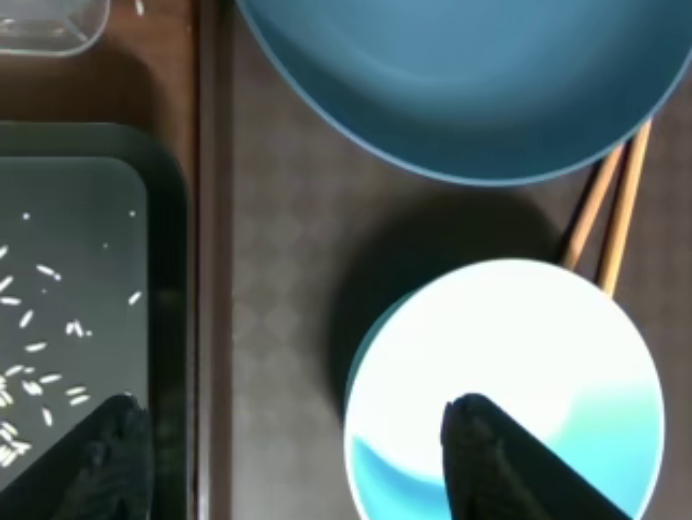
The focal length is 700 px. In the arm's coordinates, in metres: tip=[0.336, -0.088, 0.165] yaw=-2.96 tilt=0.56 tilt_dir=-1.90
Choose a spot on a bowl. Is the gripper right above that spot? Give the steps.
Bowl: pixel (508, 331)
Spot straight below the gripper: (152, 283)
Offset right in the image ≈ 0.143 m
Offset up in the image ≈ -0.021 m
Image right, in the arm's axes = (cos(yaw), sin(yaw)) = (cos(-2.96), sin(-2.96)) = (-0.984, -0.181)
Image up, in the arm's axes = (-sin(yaw), cos(yaw)) = (0.181, -0.984)
Move = offset right × image right + offset up × image up = 0.143 × (-0.984, -0.181) + (-0.021) × (0.181, -0.984) = (-0.145, -0.005) m
New position = tip + move = (0.336, -0.088) + (-0.145, -0.005) = (0.191, -0.093) m
Distance to move = √((-0.145)² + (-0.005)²) = 0.145 m
Lined up (within 0.02 m)? 0.145 ≥ 0.02, so no
